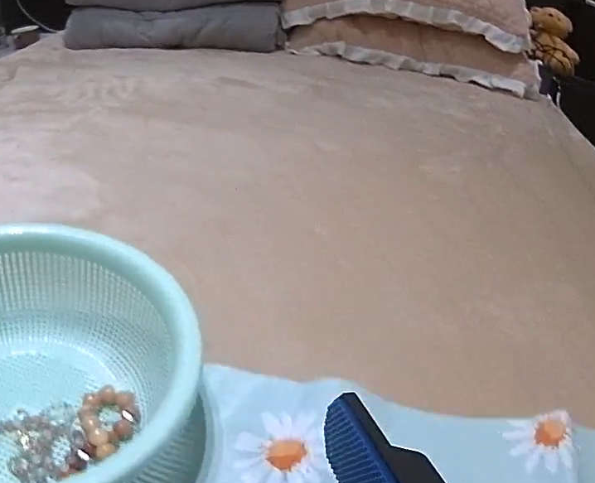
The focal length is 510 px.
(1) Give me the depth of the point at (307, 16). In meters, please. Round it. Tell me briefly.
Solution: About 1.3 m from the camera.
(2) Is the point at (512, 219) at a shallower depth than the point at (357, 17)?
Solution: yes
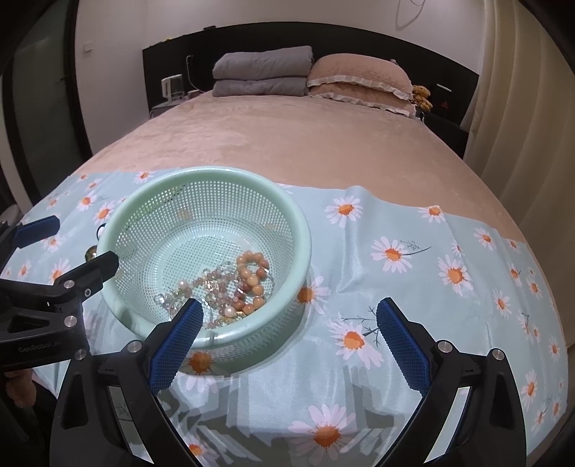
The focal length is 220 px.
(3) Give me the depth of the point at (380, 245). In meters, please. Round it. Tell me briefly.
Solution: About 0.3 m from the camera.
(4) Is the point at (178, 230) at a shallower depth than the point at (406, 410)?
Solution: no
